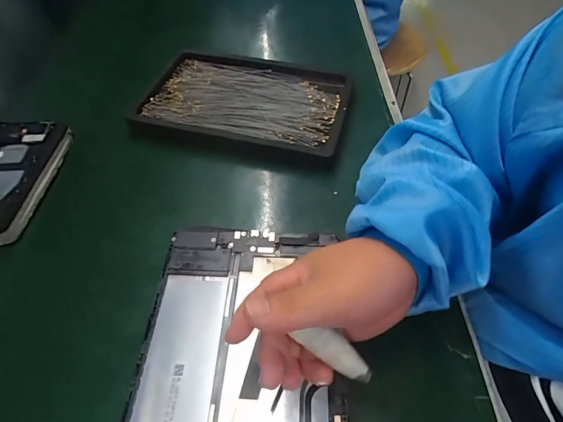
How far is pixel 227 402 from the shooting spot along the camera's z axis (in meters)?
0.25

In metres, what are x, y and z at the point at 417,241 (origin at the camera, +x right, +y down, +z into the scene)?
(0.078, 0.018, 0.208)

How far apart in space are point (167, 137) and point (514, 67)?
0.33 metres

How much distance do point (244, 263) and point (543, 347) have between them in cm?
21.6

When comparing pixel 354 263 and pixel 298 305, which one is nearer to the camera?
pixel 298 305

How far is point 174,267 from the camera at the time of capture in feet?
1.00

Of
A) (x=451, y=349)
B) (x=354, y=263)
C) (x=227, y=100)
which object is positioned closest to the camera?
(x=354, y=263)

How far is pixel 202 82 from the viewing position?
17.95 inches

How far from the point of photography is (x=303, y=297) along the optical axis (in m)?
0.20

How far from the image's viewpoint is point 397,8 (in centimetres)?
92.3

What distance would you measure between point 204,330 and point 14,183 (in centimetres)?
24.5

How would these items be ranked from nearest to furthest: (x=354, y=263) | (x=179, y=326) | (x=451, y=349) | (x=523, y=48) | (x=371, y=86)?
(x=354, y=263)
(x=523, y=48)
(x=451, y=349)
(x=179, y=326)
(x=371, y=86)

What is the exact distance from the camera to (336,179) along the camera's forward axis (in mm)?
381

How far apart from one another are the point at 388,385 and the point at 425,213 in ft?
0.47

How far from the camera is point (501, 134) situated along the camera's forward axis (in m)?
0.25

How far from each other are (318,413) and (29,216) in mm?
333

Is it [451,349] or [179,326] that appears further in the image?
[179,326]

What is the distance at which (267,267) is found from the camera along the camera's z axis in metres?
0.31

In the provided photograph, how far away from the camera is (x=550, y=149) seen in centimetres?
20.0

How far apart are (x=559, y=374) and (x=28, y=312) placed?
51.7cm

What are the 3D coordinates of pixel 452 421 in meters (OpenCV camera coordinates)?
(0.119, 0.146, 0.252)

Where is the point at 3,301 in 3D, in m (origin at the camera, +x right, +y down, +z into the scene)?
(-0.322, 0.105, 0.420)

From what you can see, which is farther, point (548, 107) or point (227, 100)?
point (227, 100)
